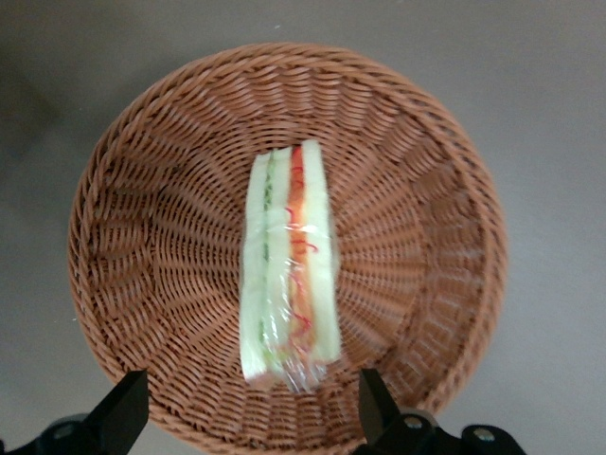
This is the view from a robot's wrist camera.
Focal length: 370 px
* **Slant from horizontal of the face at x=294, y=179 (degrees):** 48
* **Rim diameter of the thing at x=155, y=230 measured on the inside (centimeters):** 27.0
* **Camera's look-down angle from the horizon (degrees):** 82
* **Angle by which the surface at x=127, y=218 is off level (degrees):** 60
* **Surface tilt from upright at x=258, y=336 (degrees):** 64
